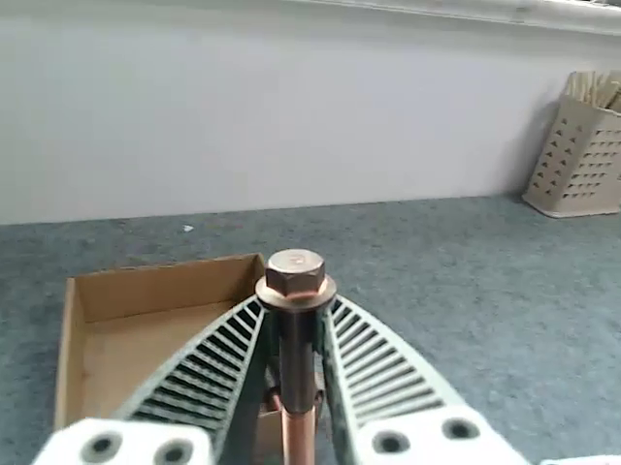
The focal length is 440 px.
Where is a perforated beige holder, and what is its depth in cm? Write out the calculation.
Location: (582, 145)
Opposite edges: (566, 216), (601, 107)
Size in pixels = √((601 - 566)² + (216 - 107)²) = 114 px
Actual size ≈ 16.0 cm
Depth = focal length · actual size / size in pixels = 440 · 16.0 / 114 = 61.8 cm
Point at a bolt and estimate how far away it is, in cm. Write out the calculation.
Location: (296, 281)
Opposite edges: (266, 275), (325, 275)
Size in pixels = 325 - 266 = 59 px
Actual size ≈ 1.5 cm
Depth = focal length · actual size / size in pixels = 440 · 1.5 / 59 = 11.2 cm
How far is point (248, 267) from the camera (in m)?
0.398
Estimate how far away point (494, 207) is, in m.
0.637
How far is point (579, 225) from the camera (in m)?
0.628
